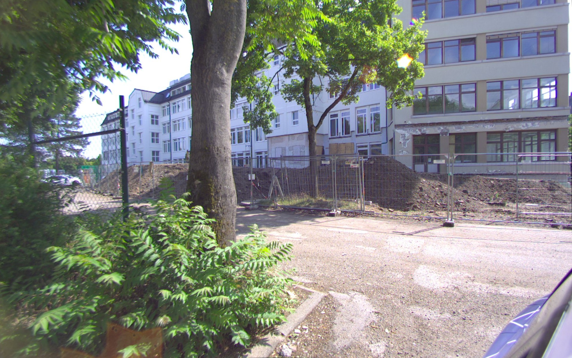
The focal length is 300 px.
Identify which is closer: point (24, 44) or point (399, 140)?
point (24, 44)

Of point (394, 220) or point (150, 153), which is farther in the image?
point (150, 153)

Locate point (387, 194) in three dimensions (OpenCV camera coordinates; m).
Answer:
(4.39, 0.75, 12.33)

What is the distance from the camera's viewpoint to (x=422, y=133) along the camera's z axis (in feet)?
86.4

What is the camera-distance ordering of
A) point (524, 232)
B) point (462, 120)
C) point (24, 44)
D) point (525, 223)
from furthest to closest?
point (462, 120) → point (525, 223) → point (524, 232) → point (24, 44)

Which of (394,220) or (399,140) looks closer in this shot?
(394,220)

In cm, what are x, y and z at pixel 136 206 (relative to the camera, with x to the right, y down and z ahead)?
(-133, 27, 270)

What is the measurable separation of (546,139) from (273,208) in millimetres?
25673

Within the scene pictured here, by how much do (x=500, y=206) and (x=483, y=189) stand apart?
3.64m

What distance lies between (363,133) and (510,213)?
25.2 m

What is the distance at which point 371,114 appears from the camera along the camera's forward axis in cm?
3397

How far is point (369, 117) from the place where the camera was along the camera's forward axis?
3402 centimetres

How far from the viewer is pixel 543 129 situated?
79.5 feet

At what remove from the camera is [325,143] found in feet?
125

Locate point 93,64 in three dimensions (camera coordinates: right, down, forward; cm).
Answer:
(-142, -80, 222)

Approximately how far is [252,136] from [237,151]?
4442mm

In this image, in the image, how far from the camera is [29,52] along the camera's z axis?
2.02 meters

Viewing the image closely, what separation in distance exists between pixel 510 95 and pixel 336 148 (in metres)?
18.5

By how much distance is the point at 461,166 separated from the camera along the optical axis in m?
25.4

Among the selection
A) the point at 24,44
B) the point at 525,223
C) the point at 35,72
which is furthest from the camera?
the point at 525,223

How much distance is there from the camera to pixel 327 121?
37.5m

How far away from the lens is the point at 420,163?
26478 mm

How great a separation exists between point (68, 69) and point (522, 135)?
3106 centimetres
